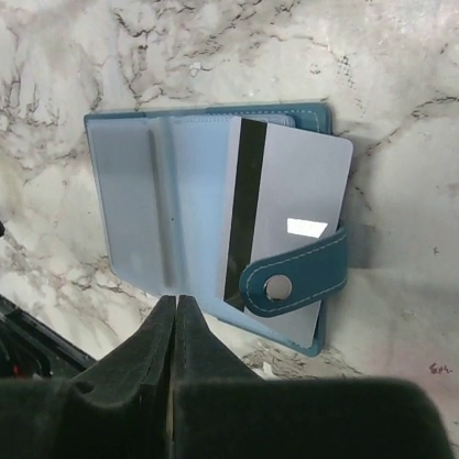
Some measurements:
Suppose the robot wants the card holder at (160, 162) dead centre in its view. Should it rotate the camera right or left?

left

As the wrist camera sees it, which direction, left or right, brings the gripper toward contact with the grey credit card at (286, 172)?

right

